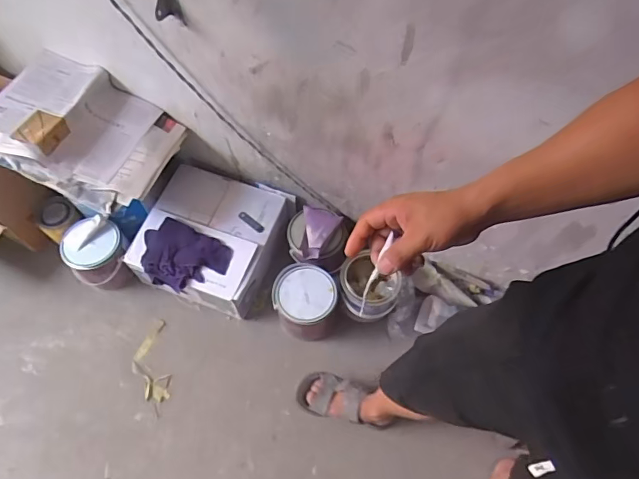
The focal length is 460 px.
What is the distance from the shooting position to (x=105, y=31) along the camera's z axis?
1.093 meters

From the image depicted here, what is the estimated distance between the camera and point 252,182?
1389mm

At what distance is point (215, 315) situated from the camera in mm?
1352

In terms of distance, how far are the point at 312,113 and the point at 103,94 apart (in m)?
0.555

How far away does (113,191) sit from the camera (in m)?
1.104

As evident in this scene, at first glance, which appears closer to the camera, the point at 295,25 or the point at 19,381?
the point at 295,25

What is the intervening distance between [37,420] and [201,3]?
44.12 inches

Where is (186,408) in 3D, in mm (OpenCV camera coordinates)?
(-354, 450, 1224)

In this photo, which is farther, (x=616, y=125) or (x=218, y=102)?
(x=218, y=102)

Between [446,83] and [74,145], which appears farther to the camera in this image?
[74,145]

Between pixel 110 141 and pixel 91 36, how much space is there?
0.263m

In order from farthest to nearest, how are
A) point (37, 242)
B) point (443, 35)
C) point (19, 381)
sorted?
point (37, 242)
point (19, 381)
point (443, 35)

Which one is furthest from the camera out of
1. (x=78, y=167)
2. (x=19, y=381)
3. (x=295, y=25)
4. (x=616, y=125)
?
(x=19, y=381)

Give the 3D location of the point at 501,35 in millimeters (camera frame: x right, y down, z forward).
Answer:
(290, -324, 730)

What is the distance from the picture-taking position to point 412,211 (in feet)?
1.507

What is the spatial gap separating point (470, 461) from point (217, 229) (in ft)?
2.910

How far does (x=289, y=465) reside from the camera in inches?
45.03

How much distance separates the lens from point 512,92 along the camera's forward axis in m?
0.766

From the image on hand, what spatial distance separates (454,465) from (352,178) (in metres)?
0.759

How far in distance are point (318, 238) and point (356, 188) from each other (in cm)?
16.8

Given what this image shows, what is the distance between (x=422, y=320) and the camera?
1331mm

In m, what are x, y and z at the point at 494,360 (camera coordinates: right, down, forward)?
(0.206, 0.142, 0.541)

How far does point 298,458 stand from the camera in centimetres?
115.0
